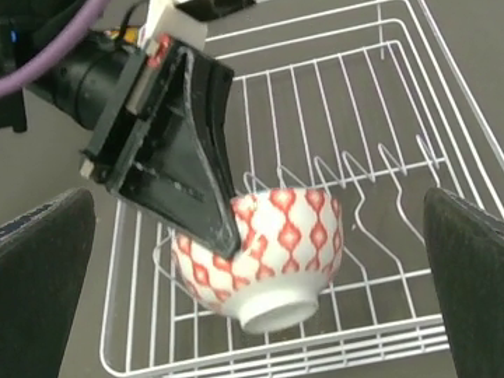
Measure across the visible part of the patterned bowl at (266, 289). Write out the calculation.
Actual size: about 10.0 cm
Opposite edges: (181, 281), (342, 245)
Size in pixels = sqrt((342 - 181)^2 + (281 - 245)^2) = 165 px
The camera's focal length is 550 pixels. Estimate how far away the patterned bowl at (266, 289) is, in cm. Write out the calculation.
Distance = focal length * actual size / size in pixels = 550 * 10.0 / 165 = 33.3 cm
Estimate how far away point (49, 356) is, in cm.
11.8
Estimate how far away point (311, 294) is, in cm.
32.3
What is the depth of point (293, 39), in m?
0.74
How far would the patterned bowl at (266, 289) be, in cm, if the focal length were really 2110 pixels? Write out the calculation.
Distance = focal length * actual size / size in pixels = 2110 * 10.0 / 165 = 127.9 cm
